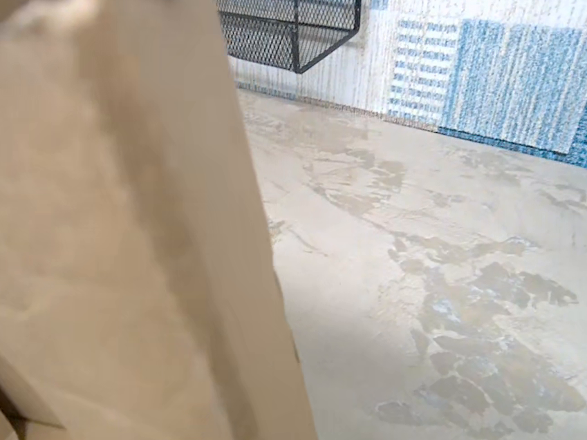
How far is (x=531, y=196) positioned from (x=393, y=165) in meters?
0.124

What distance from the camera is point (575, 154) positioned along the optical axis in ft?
1.687

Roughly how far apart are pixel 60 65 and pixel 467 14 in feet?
1.791

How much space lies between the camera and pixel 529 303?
0.337 meters

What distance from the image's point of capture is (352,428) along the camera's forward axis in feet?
0.854

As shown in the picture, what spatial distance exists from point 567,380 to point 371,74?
408 mm

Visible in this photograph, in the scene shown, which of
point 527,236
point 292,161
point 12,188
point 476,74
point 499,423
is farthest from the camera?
point 476,74

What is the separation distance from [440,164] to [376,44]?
0.585ft

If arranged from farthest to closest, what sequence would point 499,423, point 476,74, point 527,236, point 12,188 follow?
point 476,74 > point 527,236 > point 499,423 > point 12,188

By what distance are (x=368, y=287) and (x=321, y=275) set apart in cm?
3.6

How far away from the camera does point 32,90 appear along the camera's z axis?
1.73 inches

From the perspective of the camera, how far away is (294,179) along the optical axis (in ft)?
1.543

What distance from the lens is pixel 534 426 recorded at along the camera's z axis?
26.4cm

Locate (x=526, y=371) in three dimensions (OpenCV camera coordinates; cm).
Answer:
(13.7, 8.6, 29.2)

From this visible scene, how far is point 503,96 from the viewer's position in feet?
1.739

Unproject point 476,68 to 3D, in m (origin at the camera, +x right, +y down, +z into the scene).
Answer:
(0.192, -0.150, 0.533)

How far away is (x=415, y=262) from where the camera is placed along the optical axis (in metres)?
0.370

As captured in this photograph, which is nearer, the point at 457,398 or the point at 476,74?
the point at 457,398

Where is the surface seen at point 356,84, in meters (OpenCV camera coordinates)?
(0.076, -0.160, 0.616)

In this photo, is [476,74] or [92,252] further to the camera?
[476,74]

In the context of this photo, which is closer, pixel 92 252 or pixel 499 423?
pixel 92 252

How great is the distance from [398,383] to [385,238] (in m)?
0.135

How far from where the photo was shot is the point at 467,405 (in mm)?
273
